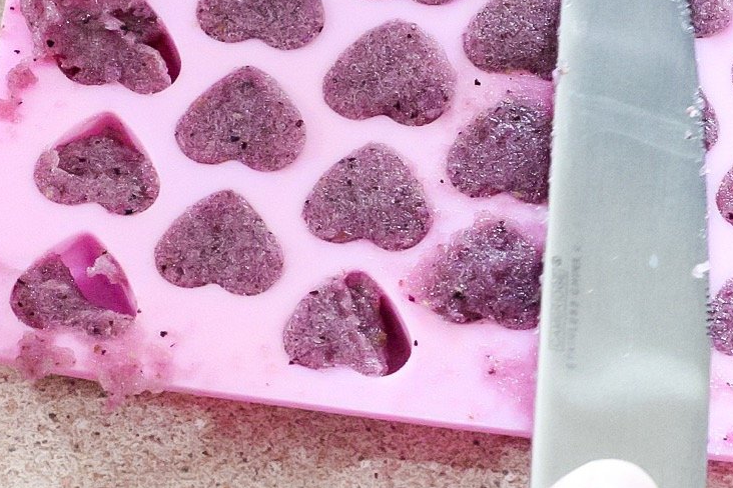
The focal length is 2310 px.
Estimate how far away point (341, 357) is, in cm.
33.9
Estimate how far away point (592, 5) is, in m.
0.338
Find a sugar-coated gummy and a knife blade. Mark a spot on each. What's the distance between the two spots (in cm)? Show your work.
Sugar-coated gummy: pixel (219, 247), depth ~ 34.1 cm
Knife blade: pixel (624, 272), depth ~ 32.9 cm
Offset in the image plane ~ 6.0 cm
Depth offset = 34.1 - 32.9 = 1.2 cm
Total distance = sqrt(offset in the image plane**2 + depth offset**2) = sqrt(6.0**2 + 1.2**2) = 6.1 cm
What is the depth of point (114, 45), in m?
0.347
